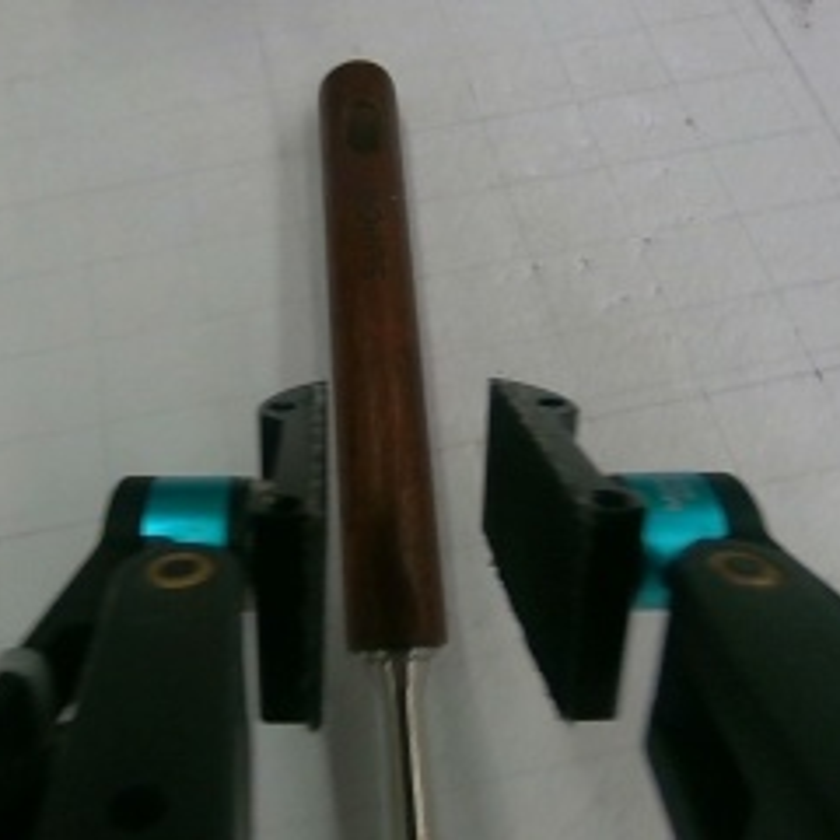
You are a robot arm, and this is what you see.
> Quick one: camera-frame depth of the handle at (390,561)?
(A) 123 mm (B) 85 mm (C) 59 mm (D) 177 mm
(A) 123 mm
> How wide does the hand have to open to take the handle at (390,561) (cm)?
1.6 cm
